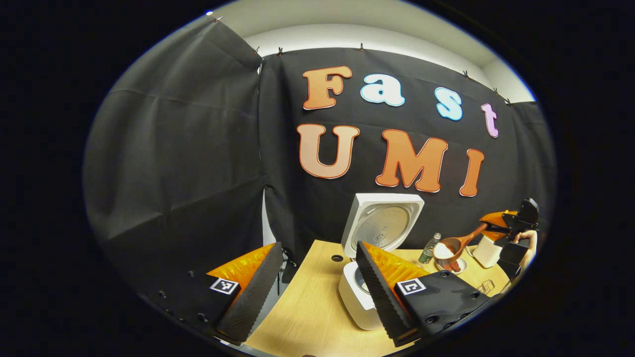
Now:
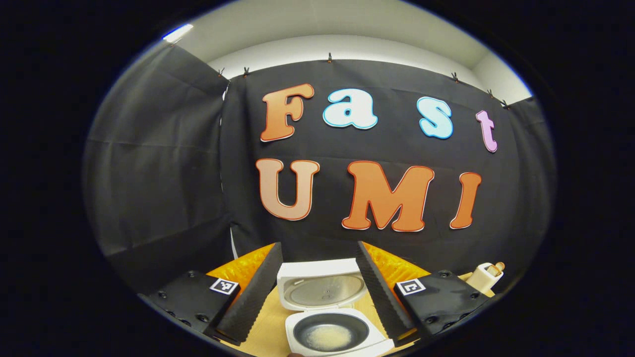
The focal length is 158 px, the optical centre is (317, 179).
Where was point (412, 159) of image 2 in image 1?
[431, 133]
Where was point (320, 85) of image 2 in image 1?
[355, 68]
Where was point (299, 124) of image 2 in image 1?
[339, 97]
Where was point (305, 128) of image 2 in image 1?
[344, 101]
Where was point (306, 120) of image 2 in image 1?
[346, 95]
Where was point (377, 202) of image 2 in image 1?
[404, 163]
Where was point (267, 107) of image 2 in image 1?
[308, 82]
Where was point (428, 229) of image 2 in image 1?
[443, 192]
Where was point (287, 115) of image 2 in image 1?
[329, 89]
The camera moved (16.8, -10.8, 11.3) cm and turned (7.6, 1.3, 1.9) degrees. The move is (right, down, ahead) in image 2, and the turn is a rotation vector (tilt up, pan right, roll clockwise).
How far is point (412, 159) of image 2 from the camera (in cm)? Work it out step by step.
Match in image 1: (431, 133)
Lens distortion: too large to triangulate
Estimated depth ≈ 54.9 cm
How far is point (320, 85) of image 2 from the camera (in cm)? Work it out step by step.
Match in image 1: (355, 68)
Lens distortion: too large to triangulate
Estimated depth ≈ 64.2 cm
